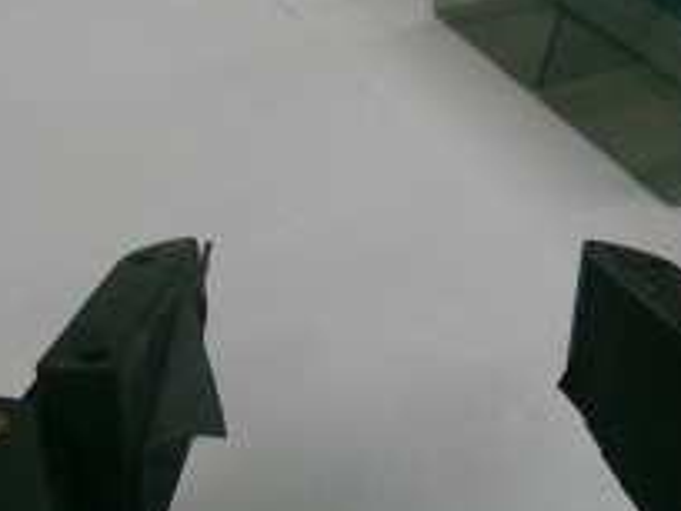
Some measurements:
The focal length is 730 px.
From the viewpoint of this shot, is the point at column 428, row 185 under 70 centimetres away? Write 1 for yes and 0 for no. 1
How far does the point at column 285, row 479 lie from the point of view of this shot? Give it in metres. 0.207 metres from the camera.
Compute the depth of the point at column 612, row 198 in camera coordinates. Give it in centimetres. Somewhere near 30.4 centimetres.
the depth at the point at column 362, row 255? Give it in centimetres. 27.3 centimetres or so.
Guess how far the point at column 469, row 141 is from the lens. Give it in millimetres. The depth is 325 millimetres.
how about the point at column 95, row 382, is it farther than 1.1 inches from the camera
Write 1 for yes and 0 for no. 1
